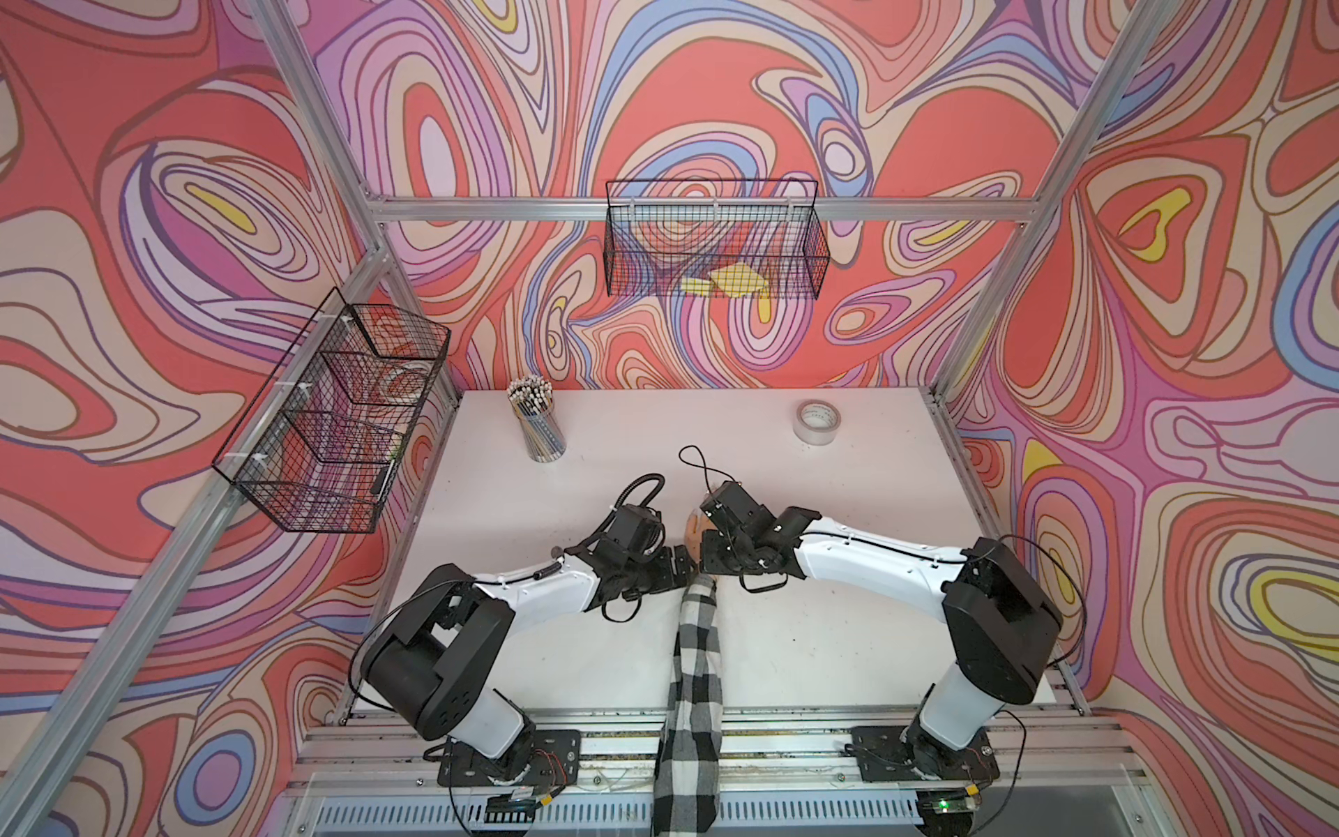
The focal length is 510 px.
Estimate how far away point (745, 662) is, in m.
0.840
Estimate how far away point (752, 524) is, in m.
0.681
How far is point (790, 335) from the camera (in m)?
1.164
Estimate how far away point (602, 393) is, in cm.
126.1
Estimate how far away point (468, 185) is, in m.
0.899
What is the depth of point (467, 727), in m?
0.543
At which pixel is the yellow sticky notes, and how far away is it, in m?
(739, 280), 0.931 m
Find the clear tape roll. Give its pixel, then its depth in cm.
(816, 422), 116.2 cm
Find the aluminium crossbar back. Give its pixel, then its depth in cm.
(379, 208), 89.5 cm
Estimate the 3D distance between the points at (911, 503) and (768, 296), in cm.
51.7
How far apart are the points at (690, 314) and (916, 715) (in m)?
0.826
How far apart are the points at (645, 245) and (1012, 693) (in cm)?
88.7
